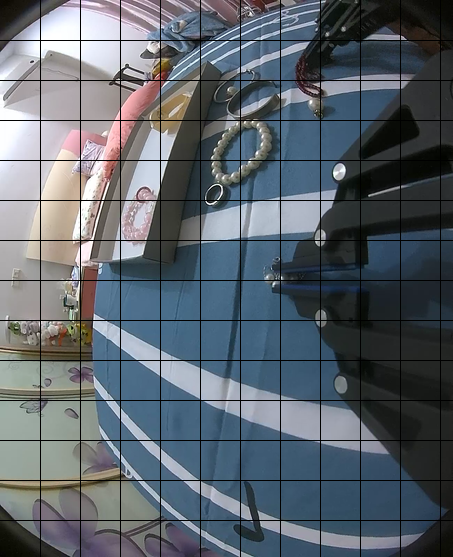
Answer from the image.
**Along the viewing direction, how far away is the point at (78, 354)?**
That's 1637 mm.

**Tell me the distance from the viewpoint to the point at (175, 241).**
Roughly 199 mm from the viewpoint.

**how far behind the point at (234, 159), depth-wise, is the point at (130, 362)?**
Around 67 mm, I think.

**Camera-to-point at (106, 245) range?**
About 313 mm from the camera.

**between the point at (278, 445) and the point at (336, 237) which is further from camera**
The point at (278, 445) is the farther one.

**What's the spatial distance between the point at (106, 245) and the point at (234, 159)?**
They're about 256 mm apart.

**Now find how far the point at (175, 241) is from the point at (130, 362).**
165 mm or so.

